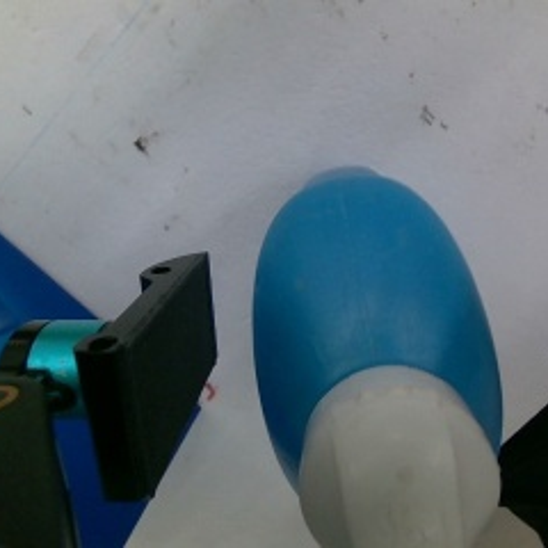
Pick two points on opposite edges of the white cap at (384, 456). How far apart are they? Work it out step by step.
Actual span ≈ 2.6 cm
Edge pixels: (302, 456), (494, 456)
Apparent span = 494 - 302 = 192 px
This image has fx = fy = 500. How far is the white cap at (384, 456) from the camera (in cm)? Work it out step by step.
Depth = focal length · actual span / apparent span = 500 · 2.6 / 192 = 6.8 cm
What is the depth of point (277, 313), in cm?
10.4
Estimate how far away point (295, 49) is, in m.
0.241
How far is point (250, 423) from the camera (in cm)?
28.3
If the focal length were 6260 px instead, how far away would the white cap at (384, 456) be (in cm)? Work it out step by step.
Depth = focal length · actual span / apparent span = 6260 · 2.6 / 192 = 84.8 cm
